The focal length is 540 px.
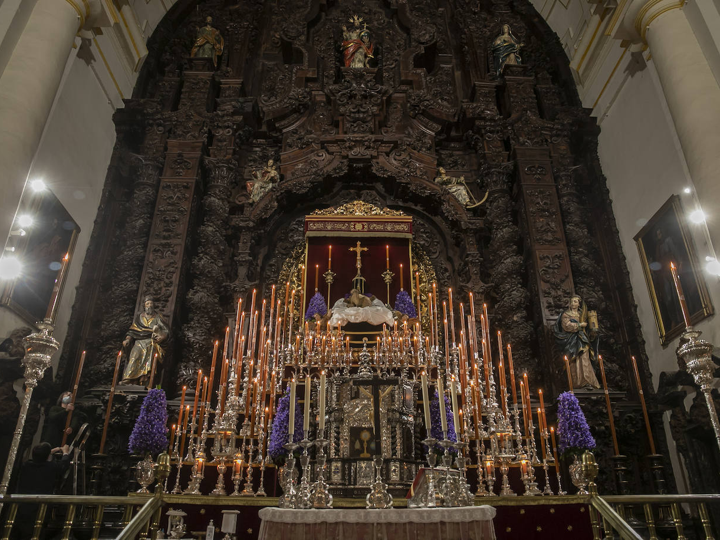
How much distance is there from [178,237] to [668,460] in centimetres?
942

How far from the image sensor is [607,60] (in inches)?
480

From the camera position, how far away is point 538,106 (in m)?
13.2

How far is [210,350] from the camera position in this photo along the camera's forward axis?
9.82 metres

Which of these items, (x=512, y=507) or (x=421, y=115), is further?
(x=421, y=115)

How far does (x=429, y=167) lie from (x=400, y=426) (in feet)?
22.7

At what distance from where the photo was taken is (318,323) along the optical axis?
9.48 metres

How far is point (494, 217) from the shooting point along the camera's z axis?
442 inches

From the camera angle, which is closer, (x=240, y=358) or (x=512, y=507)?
(x=512, y=507)

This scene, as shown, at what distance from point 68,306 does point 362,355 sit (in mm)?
5583

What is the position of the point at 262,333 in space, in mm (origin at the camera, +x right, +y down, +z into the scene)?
(-1430, 942, 8044)

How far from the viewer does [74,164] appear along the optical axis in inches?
401

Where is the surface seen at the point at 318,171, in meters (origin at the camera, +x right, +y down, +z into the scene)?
(-0.91, -2.15, 11.88)

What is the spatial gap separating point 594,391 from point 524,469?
104 inches

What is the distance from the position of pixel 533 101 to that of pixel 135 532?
37.9 ft

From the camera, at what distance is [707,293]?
8.32m

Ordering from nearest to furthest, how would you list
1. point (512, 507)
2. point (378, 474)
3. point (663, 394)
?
point (378, 474) < point (512, 507) < point (663, 394)

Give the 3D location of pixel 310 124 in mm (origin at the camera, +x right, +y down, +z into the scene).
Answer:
(-1165, -3425, 12861)

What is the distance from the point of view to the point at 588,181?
11945mm

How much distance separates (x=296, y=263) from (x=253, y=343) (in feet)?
13.0

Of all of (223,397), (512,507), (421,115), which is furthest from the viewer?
(421,115)

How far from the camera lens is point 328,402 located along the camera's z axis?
722cm

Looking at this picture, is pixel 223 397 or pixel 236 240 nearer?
pixel 223 397
